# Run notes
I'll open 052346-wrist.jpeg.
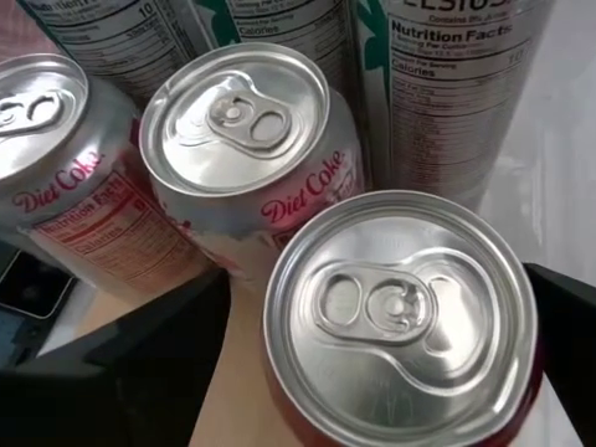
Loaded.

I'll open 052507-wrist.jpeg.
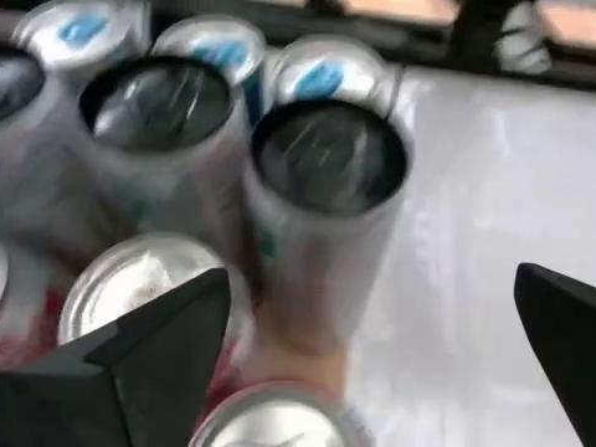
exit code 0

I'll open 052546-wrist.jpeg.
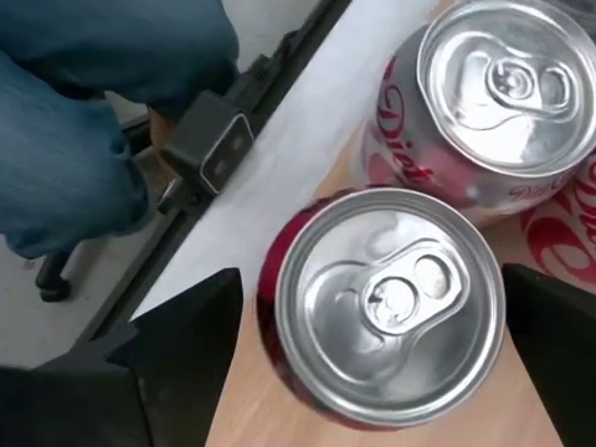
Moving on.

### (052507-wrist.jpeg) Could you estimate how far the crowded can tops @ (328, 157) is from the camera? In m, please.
around 0.134 m

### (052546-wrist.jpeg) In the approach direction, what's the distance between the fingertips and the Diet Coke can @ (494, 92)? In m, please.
around 0.020 m

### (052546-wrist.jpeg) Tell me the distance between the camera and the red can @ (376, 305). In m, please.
around 0.090 m

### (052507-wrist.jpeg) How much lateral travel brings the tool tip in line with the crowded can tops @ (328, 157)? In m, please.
0.011 m left

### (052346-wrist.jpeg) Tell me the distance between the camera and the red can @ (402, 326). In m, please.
around 0.083 m

